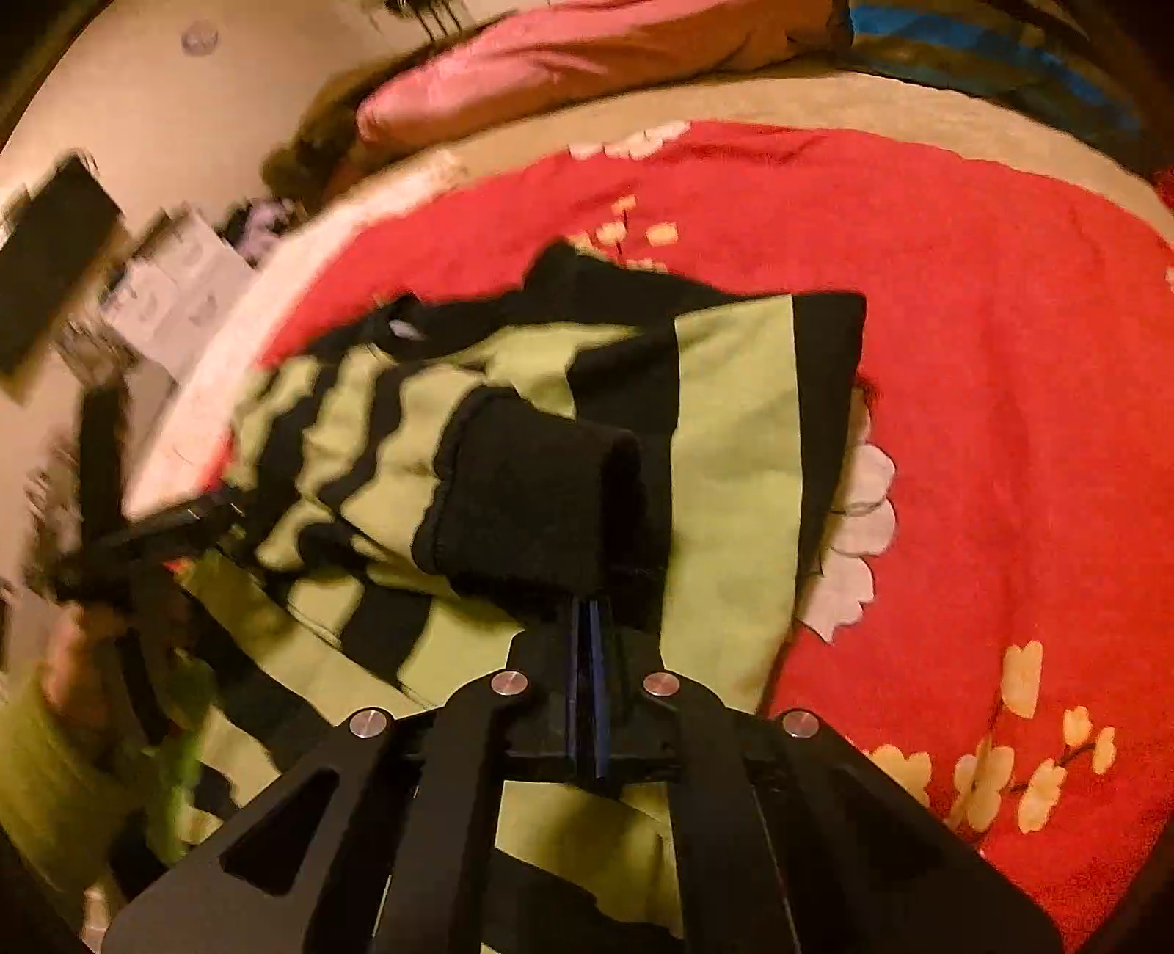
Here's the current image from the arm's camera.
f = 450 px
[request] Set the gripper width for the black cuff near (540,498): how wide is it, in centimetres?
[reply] 6.2 centimetres
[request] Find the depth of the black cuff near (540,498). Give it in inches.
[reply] 4.8 inches
